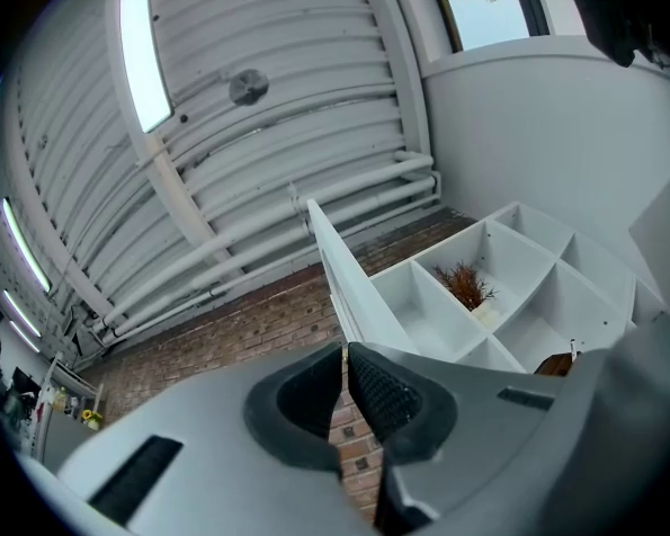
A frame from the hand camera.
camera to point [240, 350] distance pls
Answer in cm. Around 84.3 cm.
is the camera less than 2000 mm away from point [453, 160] Yes.
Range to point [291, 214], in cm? Around 94.9 cm.
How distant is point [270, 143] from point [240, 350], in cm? Around 134.8 cm.
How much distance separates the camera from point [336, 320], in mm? Around 823 mm.
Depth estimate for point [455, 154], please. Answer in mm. Around 923 mm.
